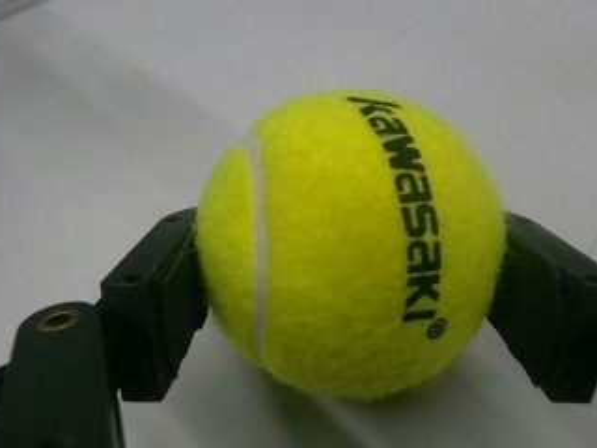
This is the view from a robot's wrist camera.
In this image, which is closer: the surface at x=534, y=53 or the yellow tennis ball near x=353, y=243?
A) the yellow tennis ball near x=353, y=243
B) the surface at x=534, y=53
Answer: A) the yellow tennis ball near x=353, y=243
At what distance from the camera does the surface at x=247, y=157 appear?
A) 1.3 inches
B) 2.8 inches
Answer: B) 2.8 inches
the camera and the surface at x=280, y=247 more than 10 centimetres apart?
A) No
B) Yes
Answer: A) No
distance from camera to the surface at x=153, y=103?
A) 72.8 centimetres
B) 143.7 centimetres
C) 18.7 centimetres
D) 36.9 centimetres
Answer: C) 18.7 centimetres
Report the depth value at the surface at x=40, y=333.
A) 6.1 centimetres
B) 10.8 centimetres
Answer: A) 6.1 centimetres
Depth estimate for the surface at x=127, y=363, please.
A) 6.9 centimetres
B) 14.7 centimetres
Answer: A) 6.9 centimetres
